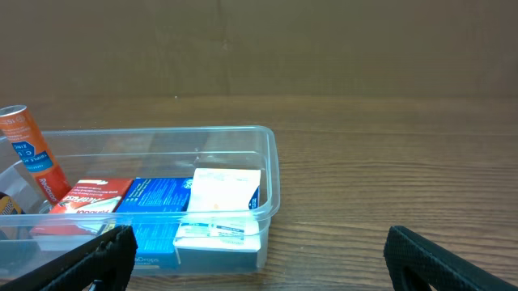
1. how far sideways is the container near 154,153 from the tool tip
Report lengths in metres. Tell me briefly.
I'd say 0.129 meters to the left.
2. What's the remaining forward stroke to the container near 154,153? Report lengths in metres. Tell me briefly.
I'd say 0.219 meters.
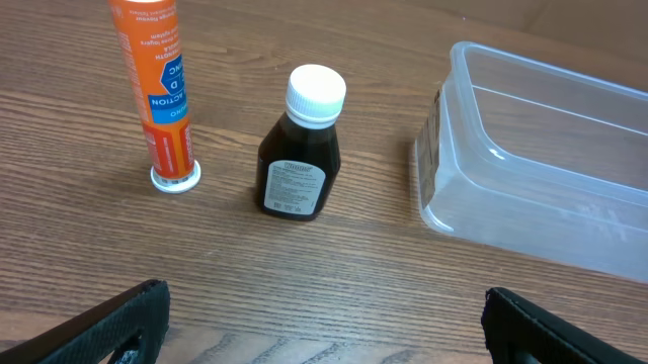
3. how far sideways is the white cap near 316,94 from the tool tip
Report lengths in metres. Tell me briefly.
I'd say 0.003 meters to the left.
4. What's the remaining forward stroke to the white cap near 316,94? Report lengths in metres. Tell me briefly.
I'd say 0.091 meters.
